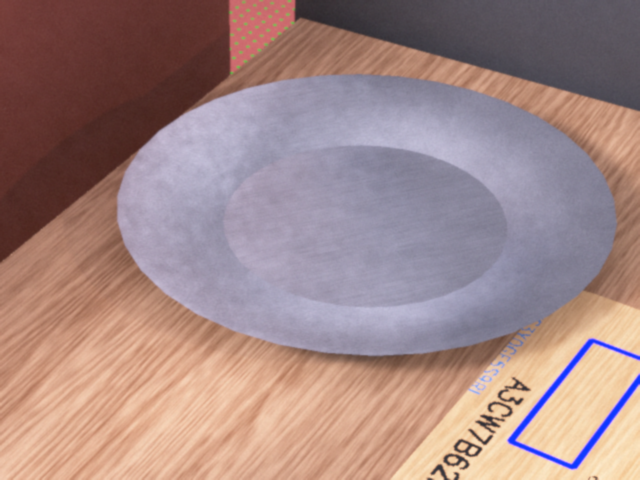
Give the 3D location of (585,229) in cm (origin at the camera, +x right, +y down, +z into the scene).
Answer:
(13.5, -0.5, 84.3)

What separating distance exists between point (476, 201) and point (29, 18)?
0.861ft

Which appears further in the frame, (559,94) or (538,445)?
(559,94)

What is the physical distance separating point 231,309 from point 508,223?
6.58 inches

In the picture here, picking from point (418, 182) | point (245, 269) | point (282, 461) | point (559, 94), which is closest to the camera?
point (282, 461)

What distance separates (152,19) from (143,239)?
0.764ft

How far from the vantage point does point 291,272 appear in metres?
0.829

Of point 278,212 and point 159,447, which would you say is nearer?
point 159,447

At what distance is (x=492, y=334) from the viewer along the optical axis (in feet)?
2.517

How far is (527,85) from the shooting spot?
0.992 metres

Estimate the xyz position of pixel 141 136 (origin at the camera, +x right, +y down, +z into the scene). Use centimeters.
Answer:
(-11.3, -6.5, 104.7)

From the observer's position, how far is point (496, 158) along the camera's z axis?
90.8 cm

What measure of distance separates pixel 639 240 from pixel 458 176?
105mm

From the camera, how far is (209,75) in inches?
43.40

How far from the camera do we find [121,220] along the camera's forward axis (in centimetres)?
83.8

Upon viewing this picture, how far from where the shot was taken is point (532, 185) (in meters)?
0.885

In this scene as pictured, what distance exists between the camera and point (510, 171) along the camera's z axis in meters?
0.898
